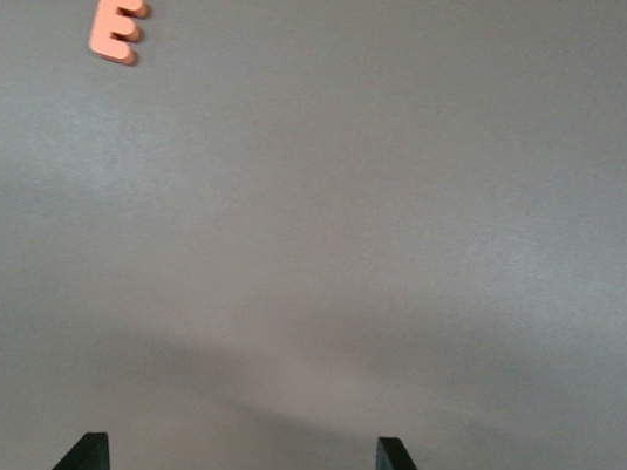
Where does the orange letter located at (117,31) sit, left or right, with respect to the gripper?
With the gripper as reference, the orange letter located at (117,31) sits to the left.
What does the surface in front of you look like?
It is a plain, smooth grey surface with soft shadows and a slight sheen.
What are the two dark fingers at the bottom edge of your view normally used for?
They are gripper fingers, used for grasping and holding objects.
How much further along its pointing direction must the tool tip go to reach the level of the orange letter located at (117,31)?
Along the tool axis, the orange letter located at (117,31) sits beyond the tool tip by 71 millimetres.
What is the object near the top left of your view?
An orange letter E
